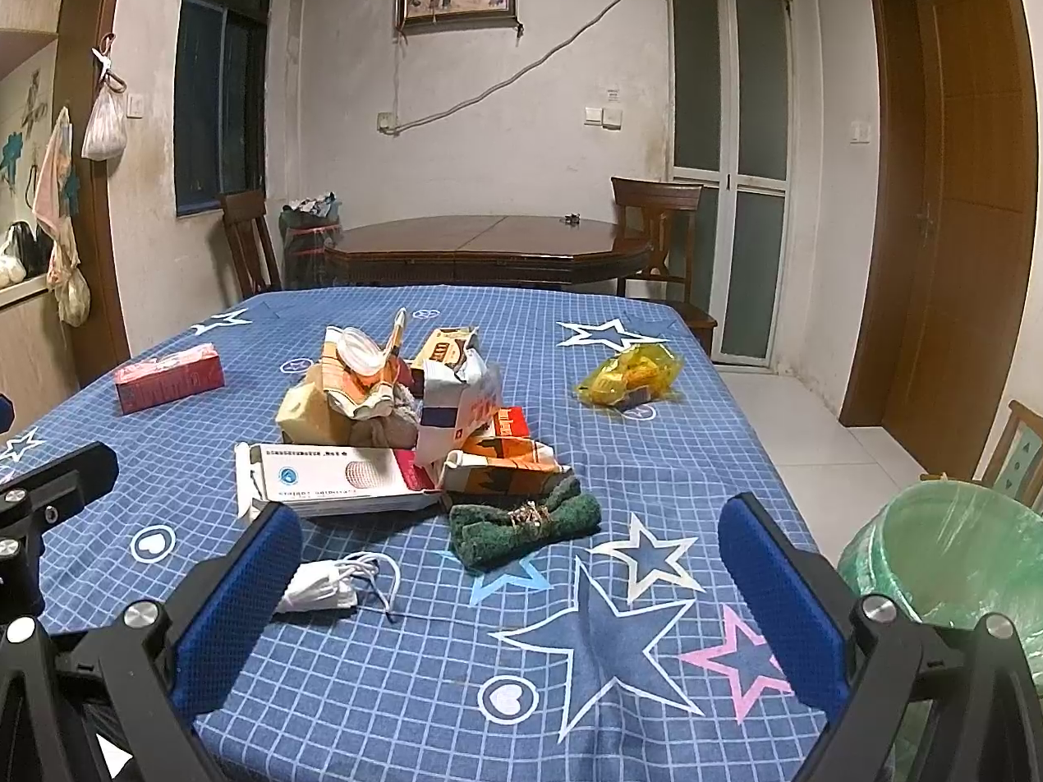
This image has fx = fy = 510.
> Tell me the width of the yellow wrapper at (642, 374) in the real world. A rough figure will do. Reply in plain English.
Something like 5 centimetres.
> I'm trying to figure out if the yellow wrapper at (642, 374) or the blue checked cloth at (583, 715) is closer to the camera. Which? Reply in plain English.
The nearer one is the blue checked cloth.
